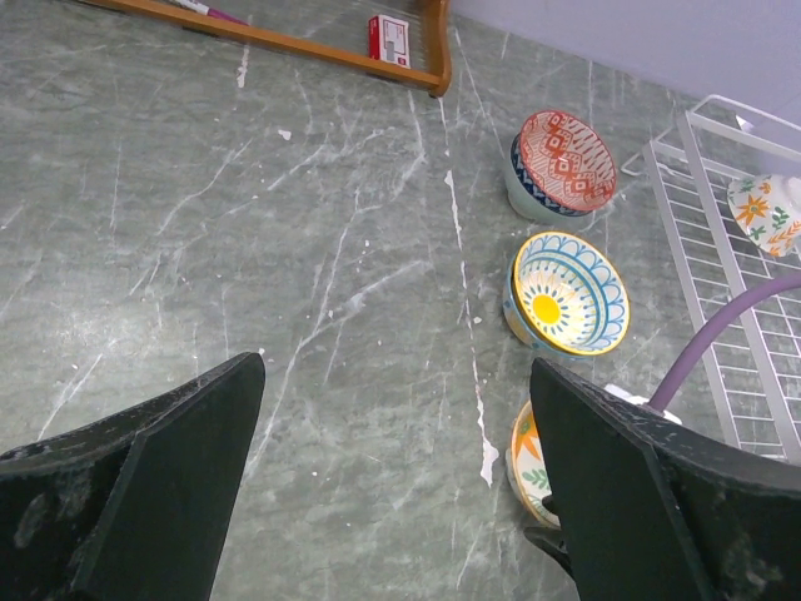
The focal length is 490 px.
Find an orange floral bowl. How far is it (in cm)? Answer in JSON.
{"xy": [764, 200], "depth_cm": 61.7}
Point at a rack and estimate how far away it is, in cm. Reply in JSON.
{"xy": [766, 363], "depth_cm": 44.3}
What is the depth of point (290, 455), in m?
0.36
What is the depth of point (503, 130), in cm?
60.1
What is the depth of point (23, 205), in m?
0.36
